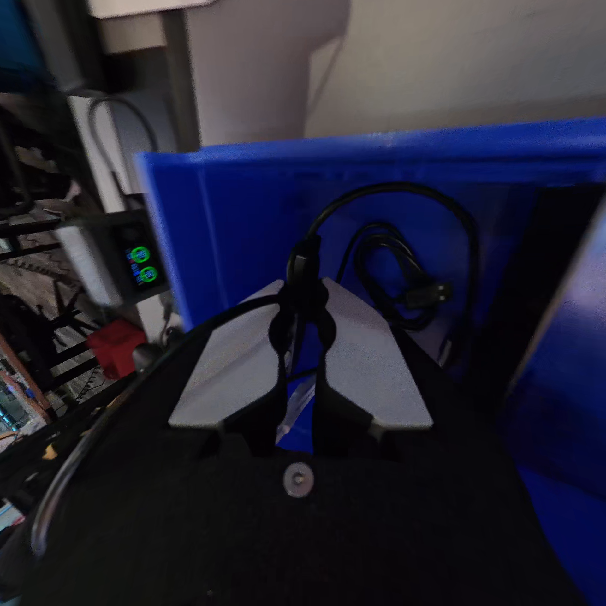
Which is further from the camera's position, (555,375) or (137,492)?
(555,375)

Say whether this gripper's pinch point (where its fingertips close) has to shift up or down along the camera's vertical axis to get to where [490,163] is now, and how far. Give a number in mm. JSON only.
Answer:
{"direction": "up", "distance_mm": 23}

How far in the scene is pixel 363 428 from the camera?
6.4 cm

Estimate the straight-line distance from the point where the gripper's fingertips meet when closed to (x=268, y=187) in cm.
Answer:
6.2

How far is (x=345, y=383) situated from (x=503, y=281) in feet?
0.398

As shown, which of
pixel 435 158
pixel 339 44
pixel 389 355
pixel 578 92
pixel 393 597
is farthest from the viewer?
pixel 339 44

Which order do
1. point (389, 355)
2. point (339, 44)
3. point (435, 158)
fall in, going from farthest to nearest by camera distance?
point (339, 44) > point (389, 355) > point (435, 158)

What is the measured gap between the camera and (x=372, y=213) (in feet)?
0.527

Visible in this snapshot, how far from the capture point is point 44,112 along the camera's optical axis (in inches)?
54.09

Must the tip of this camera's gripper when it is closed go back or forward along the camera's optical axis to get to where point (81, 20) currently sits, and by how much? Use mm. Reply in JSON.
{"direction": "forward", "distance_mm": 49}

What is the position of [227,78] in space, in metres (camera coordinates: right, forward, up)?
(-0.051, 0.172, 0.152)

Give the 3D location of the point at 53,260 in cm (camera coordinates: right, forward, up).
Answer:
(-208.8, 212.5, 35.2)

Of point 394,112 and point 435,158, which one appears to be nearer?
point 435,158

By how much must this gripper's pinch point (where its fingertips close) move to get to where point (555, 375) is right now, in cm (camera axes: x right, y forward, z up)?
(15.0, 0.7, -5.3)

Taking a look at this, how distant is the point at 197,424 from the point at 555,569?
2.83 inches

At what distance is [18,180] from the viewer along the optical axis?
3.157ft

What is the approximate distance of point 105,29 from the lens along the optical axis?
0.201m

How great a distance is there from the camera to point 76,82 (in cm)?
20.5

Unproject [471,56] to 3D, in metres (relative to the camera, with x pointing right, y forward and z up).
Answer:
(0.075, 0.114, 0.111)

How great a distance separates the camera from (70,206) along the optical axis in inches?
67.62

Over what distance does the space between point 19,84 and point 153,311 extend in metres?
1.772

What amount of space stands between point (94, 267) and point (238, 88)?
0.170m

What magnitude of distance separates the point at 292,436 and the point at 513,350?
0.547 ft

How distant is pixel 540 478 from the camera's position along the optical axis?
7.03 inches

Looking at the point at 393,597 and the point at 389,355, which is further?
the point at 389,355

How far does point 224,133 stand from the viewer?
19.1cm

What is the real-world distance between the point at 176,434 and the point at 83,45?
0.301 m
